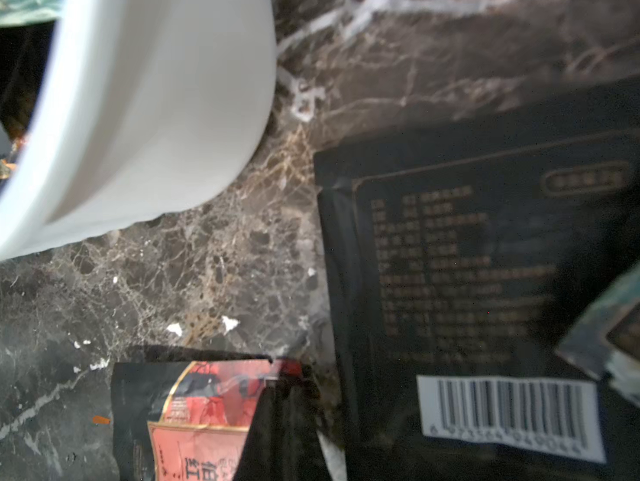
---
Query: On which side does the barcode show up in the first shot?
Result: right
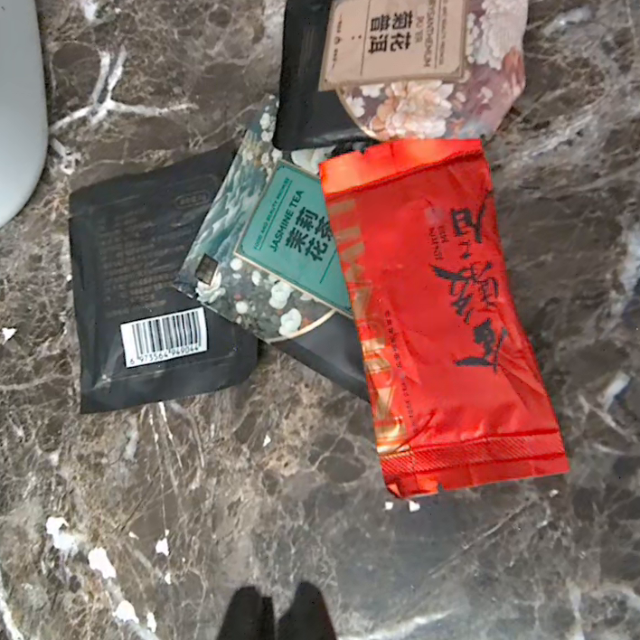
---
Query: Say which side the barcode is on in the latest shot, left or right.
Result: left
